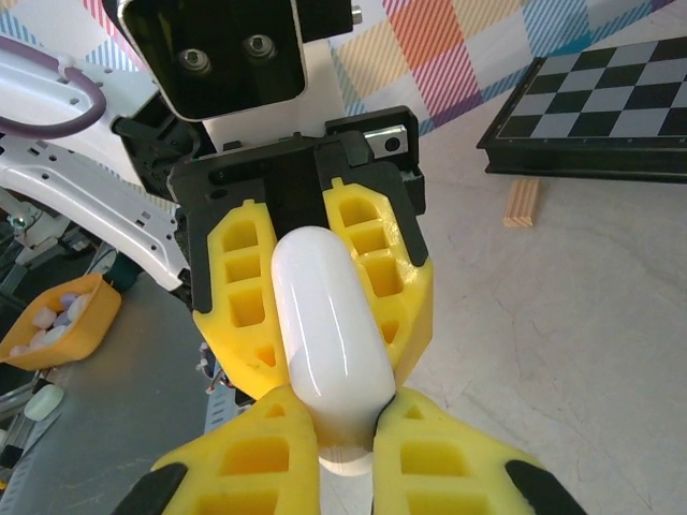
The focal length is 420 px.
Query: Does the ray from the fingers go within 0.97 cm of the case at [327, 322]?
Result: No
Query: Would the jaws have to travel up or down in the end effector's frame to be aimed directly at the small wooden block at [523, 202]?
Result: Down
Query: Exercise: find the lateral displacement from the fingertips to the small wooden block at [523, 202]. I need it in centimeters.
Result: Right by 19.7 cm
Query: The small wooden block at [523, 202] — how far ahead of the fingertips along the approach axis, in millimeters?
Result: Approx. 368 mm
